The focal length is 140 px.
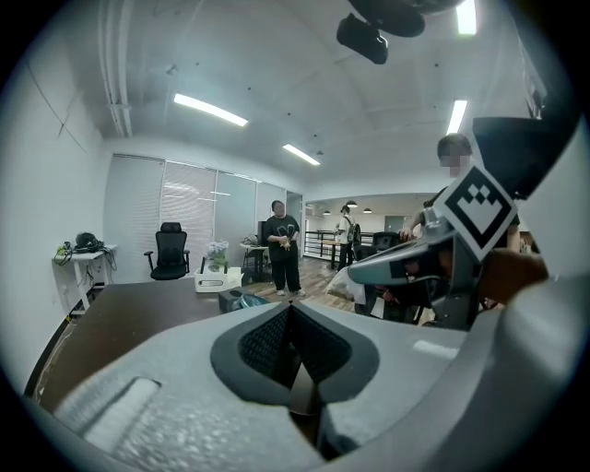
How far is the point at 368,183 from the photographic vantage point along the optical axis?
353.7 cm

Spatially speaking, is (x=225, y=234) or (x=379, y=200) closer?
(x=225, y=234)

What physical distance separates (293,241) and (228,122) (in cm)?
297.2

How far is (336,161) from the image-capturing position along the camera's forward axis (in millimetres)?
4077

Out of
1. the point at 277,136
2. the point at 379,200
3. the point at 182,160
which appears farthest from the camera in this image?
the point at 379,200

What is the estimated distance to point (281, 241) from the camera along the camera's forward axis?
6.532 ft

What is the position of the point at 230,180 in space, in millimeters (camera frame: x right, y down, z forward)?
(-1438, -1250, 2993)

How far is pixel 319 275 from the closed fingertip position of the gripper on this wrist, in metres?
3.258

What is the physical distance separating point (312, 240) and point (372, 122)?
13.359 ft

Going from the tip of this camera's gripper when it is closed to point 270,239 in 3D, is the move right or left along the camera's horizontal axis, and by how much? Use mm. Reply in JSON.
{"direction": "left", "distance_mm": 322}

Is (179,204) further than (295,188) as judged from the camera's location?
No

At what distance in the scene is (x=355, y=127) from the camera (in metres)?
2.747

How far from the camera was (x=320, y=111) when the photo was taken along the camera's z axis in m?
2.421

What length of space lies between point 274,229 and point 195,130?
2769mm

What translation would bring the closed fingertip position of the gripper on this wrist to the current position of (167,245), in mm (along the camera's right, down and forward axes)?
(-1979, 141, 1668)

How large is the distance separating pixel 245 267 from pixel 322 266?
6.836ft

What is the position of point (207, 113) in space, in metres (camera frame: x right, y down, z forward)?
(-1.717, -2.465, 2.069)

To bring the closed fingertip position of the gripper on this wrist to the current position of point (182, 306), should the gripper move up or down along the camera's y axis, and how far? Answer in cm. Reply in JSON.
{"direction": "down", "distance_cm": 26.5}

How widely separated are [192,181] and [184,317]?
2893 millimetres

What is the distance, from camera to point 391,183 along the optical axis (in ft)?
10.251

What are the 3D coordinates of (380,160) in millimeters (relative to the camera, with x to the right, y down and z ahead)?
(2458, -2016, 3219)

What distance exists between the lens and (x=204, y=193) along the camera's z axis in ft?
8.486

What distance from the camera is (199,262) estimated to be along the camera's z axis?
8.457 ft

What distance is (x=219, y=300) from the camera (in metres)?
0.523

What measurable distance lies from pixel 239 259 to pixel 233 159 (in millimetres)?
2427

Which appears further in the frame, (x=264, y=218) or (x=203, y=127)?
(x=264, y=218)

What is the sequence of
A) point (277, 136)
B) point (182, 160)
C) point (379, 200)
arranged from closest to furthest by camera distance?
1. point (182, 160)
2. point (277, 136)
3. point (379, 200)
